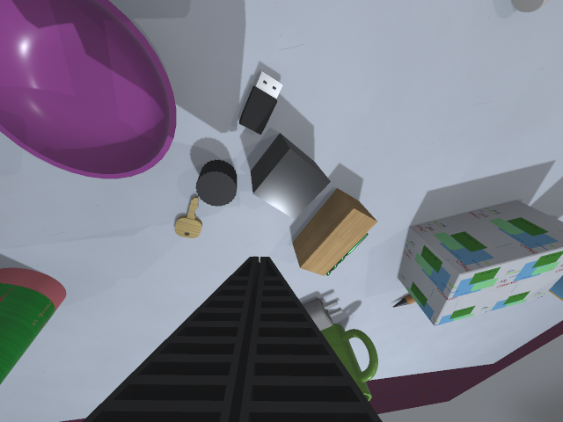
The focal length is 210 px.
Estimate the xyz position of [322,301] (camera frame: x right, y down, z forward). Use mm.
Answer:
(53, 116, 274)

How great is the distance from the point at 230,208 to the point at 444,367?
0.694 m

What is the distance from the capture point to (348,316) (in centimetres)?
30.7

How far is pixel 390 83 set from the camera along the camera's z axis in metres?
0.142

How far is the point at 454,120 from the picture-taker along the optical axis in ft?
0.539

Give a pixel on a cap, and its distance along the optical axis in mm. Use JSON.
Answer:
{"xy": [216, 183], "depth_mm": 138}

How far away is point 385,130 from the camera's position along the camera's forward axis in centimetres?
16.0

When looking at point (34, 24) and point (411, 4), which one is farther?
point (411, 4)

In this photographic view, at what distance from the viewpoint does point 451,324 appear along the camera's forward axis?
388 millimetres

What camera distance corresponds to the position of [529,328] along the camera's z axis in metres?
0.472

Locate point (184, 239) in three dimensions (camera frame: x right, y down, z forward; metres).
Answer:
(-0.084, 0.025, 0.184)

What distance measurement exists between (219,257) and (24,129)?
0.146 metres

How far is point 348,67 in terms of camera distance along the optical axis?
0.434ft

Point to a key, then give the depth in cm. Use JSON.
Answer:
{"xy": [189, 221], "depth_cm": 17.1}

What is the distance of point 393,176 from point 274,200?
0.115 meters

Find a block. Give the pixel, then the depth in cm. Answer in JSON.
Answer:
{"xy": [287, 178], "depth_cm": 12.9}

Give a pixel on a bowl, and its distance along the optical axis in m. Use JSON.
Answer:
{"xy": [83, 88], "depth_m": 0.114}

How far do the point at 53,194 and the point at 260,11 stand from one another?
176 mm

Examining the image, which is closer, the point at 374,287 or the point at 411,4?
the point at 411,4

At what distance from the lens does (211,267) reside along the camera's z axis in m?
0.208

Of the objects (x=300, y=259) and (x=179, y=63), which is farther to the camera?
(x=300, y=259)

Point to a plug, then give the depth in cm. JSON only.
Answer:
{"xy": [260, 103], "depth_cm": 12.8}
